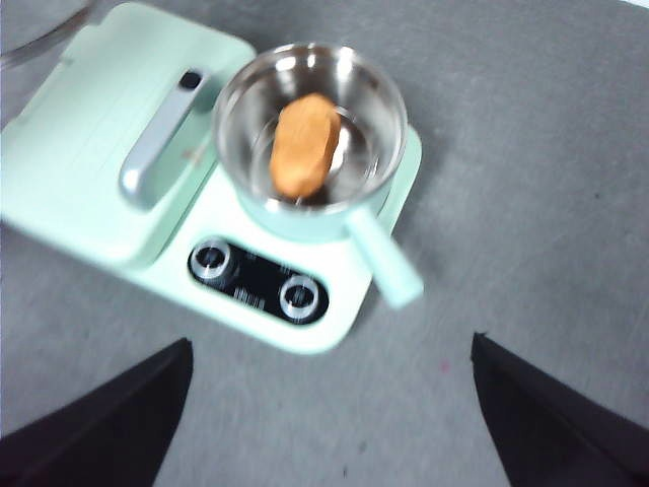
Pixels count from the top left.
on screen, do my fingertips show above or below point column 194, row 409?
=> above
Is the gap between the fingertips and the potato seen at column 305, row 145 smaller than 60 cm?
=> yep
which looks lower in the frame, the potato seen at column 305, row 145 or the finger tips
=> the finger tips
